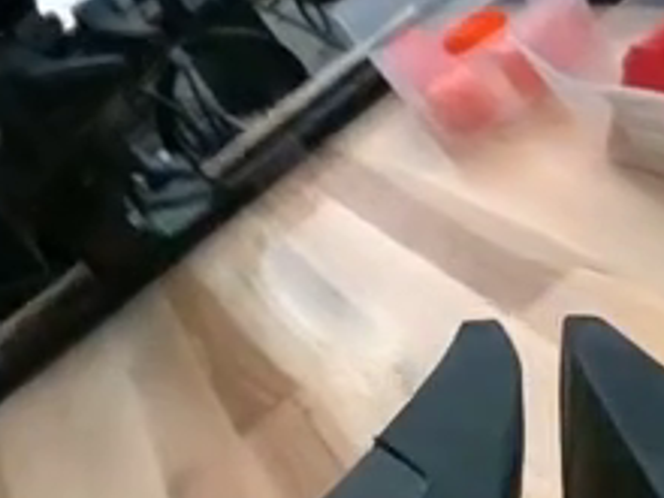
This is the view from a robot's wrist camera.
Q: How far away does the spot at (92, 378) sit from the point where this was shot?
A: 68.1 cm
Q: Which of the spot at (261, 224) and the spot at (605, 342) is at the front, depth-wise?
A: The spot at (605, 342)
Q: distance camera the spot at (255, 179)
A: 77.8 cm
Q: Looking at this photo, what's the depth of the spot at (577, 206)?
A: 47.0 cm
